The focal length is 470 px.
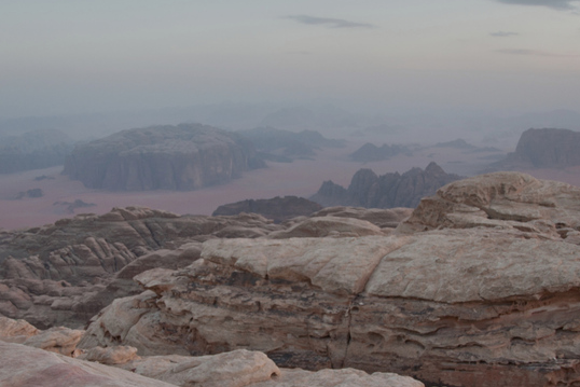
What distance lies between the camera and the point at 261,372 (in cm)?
1226

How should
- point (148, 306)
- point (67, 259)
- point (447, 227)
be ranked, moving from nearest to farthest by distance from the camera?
point (148, 306)
point (447, 227)
point (67, 259)

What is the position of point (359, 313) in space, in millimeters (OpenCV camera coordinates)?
(2355, 4051, 16192)

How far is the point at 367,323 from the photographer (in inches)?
629

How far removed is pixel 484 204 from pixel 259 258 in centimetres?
1691

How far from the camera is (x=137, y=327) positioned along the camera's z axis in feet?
67.2

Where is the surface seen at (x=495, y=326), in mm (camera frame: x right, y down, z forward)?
(6398, 4133, 14893)

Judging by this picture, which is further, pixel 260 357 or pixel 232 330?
pixel 232 330

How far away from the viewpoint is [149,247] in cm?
5680

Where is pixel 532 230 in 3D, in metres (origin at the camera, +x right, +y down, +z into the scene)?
(12.49, 1.90, 24.47)

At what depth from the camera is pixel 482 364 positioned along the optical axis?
14316 mm

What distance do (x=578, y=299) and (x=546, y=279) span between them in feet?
4.17

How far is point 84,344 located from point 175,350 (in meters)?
5.52

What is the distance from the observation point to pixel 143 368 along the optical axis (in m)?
13.4

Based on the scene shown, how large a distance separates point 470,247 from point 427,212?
13257 mm

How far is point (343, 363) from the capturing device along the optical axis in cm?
1614

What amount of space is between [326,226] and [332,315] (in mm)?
24250

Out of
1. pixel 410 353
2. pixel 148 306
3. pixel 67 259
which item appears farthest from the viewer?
pixel 67 259

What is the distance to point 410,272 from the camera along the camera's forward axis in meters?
16.5

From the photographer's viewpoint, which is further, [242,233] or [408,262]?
[242,233]

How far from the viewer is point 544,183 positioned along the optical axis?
31.9 m

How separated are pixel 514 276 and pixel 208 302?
11191 mm

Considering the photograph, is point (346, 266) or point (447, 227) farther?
point (447, 227)
